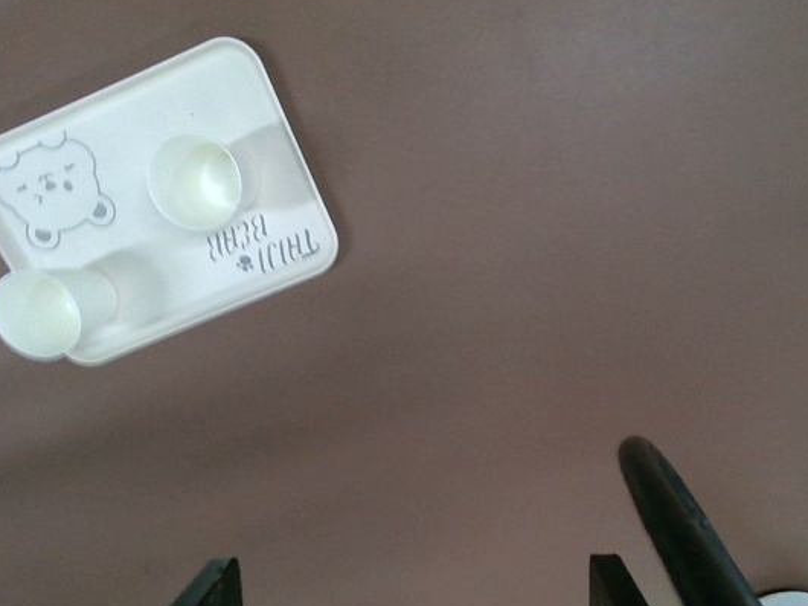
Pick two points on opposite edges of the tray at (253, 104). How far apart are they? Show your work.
True span ≈ 22.6 cm
Edges: (85, 97), (187, 328)
Span in the image = √((187 - 85)² + (328 - 97)²) = 253 px
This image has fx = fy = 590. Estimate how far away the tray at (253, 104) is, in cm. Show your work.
Depth = focal length × true span / span in the image = 590 × 22.6 / 253 = 52.7 cm
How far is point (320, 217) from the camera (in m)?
0.56
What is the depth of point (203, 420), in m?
0.62
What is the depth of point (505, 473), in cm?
64.0
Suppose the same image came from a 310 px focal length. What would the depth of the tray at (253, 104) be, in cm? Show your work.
Depth = focal length × true span / span in the image = 310 × 22.6 / 253 = 27.7 cm
